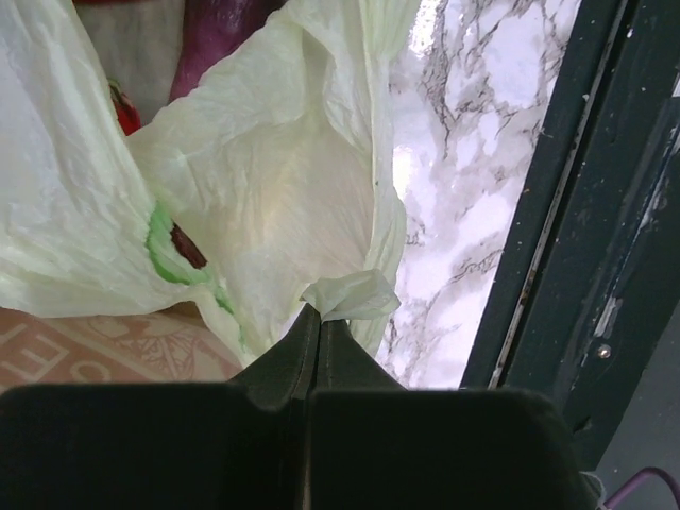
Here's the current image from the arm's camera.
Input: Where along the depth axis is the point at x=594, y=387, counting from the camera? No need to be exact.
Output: 36 cm.
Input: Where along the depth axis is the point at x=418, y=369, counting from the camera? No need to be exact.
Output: 33 cm.
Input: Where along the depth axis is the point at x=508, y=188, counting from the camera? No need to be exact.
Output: 29 cm.
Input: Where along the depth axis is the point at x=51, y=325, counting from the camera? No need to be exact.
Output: 19 cm.
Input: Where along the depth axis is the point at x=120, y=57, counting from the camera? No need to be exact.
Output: 24 cm.
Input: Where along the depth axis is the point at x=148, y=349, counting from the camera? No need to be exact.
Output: 21 cm.
